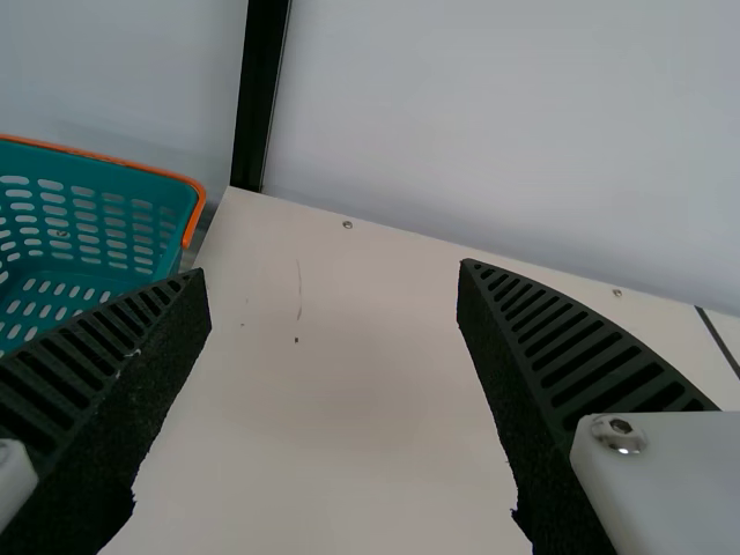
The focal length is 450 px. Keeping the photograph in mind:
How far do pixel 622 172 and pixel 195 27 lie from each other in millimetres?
589

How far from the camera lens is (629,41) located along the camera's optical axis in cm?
51.2

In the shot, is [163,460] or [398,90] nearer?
[163,460]

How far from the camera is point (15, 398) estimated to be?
0.077 m

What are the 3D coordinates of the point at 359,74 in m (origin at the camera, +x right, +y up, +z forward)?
(-0.014, 0.239, 0.551)

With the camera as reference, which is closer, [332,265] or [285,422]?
[285,422]

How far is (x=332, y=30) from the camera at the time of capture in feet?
1.691

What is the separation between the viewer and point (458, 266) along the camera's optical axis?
0.632 m

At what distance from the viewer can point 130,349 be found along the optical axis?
0.093 meters

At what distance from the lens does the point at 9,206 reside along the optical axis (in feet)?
1.707

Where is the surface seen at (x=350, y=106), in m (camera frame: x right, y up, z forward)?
(-0.025, 0.210, 0.581)

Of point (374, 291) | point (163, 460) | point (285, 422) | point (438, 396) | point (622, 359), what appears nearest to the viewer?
point (622, 359)

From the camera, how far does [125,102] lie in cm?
59.0

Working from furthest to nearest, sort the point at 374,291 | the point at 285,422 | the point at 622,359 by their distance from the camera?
the point at 374,291
the point at 285,422
the point at 622,359

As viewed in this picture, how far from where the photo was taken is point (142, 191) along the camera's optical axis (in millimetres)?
530

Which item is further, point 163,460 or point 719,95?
point 719,95

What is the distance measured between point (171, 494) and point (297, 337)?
0.185 metres

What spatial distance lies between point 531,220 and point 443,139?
0.201m

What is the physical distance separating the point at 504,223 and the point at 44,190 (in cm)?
61.8

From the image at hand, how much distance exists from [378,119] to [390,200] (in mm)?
130

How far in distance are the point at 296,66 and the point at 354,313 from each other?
12.10 inches

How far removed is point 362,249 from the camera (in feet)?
1.965

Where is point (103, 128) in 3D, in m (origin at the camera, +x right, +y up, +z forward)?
(-0.369, 0.195, 0.617)
